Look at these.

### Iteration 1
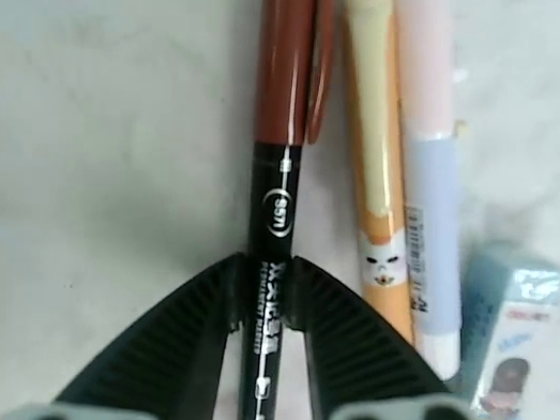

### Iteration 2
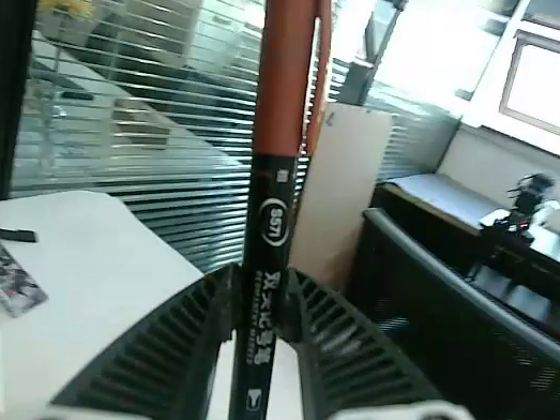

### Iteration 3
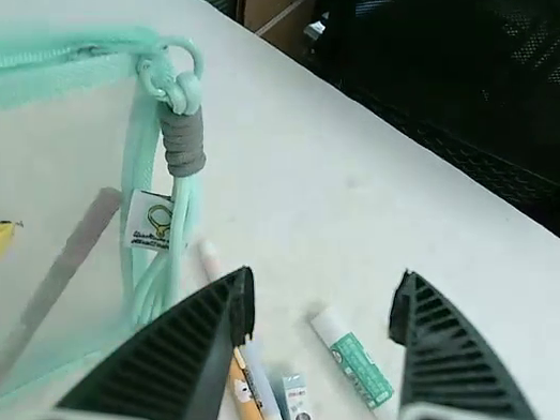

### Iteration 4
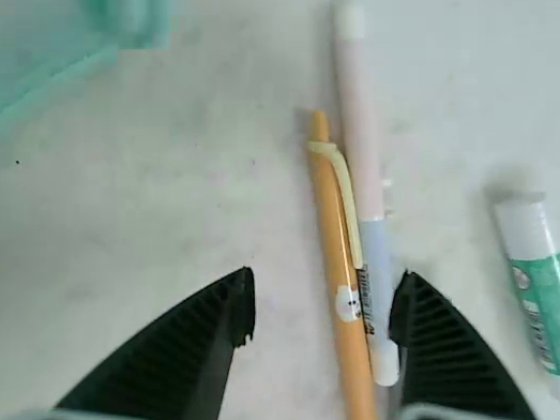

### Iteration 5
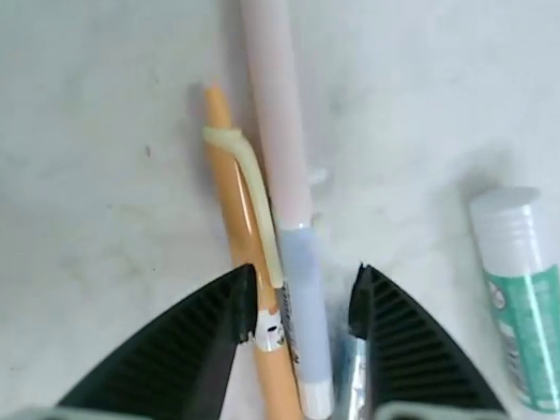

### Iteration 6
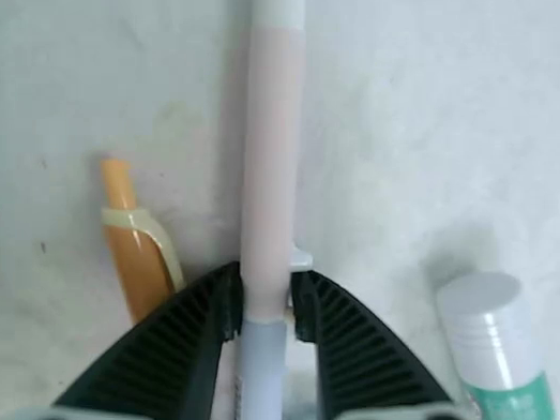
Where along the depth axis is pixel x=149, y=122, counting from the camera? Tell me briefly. About 4.2 in from the camera.
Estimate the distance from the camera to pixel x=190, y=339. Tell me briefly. 3.8 in or so.
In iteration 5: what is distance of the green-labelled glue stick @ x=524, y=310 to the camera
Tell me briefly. Close to 5.5 in.
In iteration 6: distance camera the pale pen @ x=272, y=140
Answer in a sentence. The depth is 4.2 in.
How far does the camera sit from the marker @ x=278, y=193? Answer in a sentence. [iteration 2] The marker @ x=278, y=193 sits about 4.8 in away.
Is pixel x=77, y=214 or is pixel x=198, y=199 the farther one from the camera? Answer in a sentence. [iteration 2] Pixel x=198, y=199 is further away.
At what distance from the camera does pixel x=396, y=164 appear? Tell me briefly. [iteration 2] Maybe 62.4 in.
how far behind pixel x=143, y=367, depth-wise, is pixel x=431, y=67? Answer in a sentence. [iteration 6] Pixel x=431, y=67 is 0.8 in farther back.
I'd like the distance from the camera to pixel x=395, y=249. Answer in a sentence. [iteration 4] I'd say 7.5 in.
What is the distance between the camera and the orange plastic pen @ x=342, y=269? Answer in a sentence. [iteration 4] The orange plastic pen @ x=342, y=269 sits about 7.1 in away.
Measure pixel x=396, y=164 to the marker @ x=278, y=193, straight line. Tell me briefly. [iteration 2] About 59.9 in.
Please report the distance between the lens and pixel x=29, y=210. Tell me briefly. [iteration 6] Looks like 4.4 in.
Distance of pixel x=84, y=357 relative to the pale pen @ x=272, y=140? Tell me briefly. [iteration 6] Straight line: 2.8 in.
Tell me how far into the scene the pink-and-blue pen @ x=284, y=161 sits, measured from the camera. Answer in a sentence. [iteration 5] The camera is 5.1 in from the pink-and-blue pen @ x=284, y=161.
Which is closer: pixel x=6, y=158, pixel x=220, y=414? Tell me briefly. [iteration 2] Closer: pixel x=220, y=414
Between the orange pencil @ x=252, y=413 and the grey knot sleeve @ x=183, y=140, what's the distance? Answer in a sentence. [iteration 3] They're about 7.3 in apart.
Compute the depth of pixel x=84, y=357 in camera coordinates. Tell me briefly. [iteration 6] About 4.7 in from the camera.
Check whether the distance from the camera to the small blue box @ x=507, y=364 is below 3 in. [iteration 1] No.
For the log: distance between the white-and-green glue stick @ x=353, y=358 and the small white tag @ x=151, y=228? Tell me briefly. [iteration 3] Somewhere around 7.1 in.
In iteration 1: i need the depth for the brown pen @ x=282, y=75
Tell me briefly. Maybe 4.1 in.
